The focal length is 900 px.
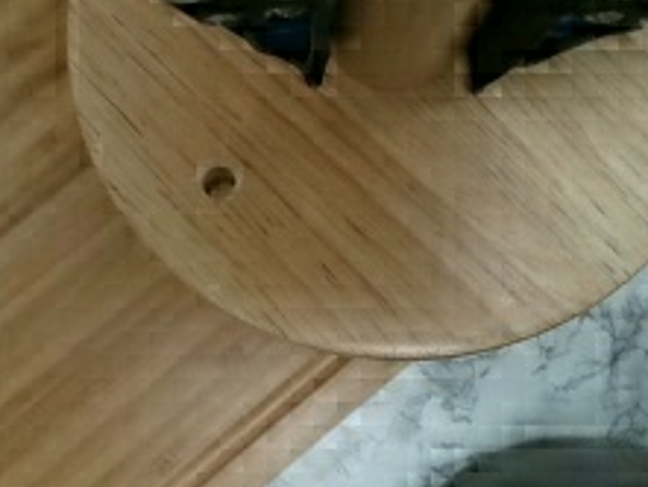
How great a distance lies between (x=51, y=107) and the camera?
13.82 inches

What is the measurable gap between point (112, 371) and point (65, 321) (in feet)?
0.087

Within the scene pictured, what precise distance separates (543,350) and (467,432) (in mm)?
45

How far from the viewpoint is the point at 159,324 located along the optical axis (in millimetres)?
342

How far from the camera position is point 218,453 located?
33.7 cm

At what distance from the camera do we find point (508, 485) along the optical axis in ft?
1.023

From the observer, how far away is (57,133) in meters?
0.350

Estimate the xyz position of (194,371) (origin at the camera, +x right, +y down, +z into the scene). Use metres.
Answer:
(-0.049, 0.048, 0.341)

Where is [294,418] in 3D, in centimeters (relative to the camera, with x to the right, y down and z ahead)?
(-1.1, 6.6, 34.2)

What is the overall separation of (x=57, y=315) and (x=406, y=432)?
143mm

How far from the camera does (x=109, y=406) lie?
13.23 inches

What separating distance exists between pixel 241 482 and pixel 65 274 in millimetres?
103

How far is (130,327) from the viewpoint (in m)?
0.341

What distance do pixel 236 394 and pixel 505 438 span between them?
0.109 metres

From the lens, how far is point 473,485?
340 mm

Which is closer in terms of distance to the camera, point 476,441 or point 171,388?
point 171,388

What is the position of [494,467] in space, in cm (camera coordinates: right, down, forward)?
(6.2, 8.3, 34.8)

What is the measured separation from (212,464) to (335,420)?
4.9 centimetres

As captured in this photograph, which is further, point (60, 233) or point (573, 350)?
point (573, 350)

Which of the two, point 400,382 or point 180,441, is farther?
point 400,382

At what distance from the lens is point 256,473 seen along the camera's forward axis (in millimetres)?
338
